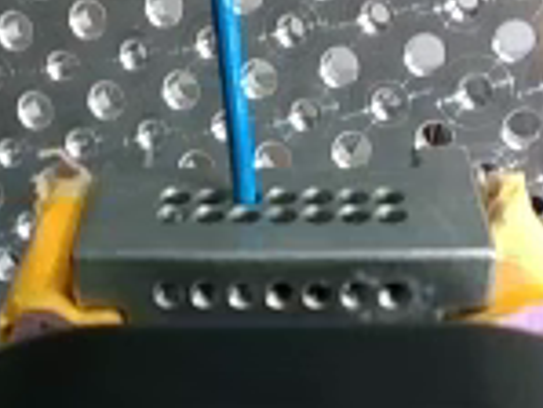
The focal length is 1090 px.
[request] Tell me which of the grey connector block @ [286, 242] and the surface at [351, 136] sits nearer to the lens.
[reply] The grey connector block @ [286, 242].
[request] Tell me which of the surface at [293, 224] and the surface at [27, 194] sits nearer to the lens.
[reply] The surface at [293, 224].
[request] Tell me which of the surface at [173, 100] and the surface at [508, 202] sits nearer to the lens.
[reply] The surface at [508, 202].
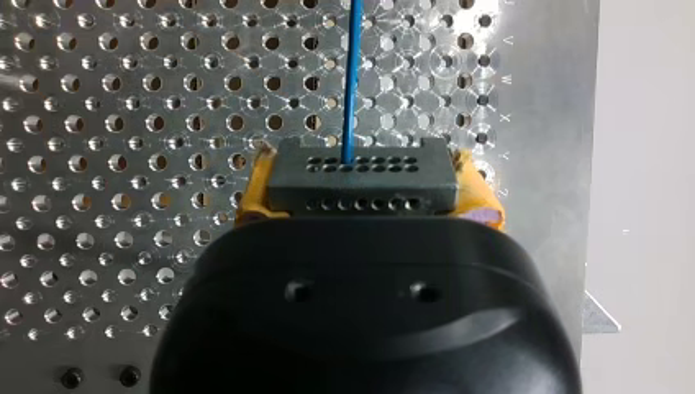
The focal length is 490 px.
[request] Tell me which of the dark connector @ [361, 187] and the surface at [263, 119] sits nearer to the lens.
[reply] The dark connector @ [361, 187].
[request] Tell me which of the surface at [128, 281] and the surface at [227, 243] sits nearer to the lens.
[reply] The surface at [227, 243].
